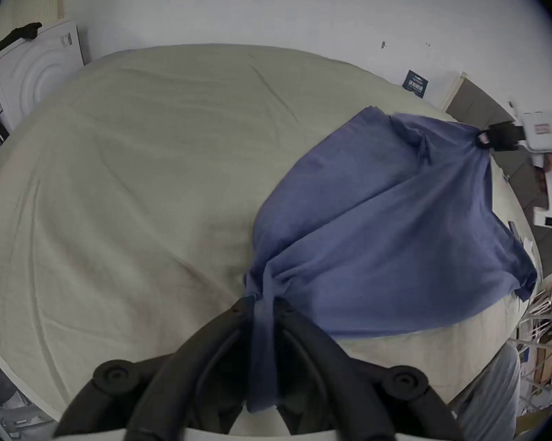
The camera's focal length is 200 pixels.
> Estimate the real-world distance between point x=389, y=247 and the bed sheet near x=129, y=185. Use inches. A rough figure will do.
About 10 in apart.
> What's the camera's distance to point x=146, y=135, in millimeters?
About 189 mm.
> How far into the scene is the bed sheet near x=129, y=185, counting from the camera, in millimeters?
Its depth is about 153 mm.
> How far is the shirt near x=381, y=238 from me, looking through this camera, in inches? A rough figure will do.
Estimated at 7 in.
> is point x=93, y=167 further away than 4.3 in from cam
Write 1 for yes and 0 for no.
1
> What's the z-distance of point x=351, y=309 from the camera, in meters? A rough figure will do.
Around 0.14 m.
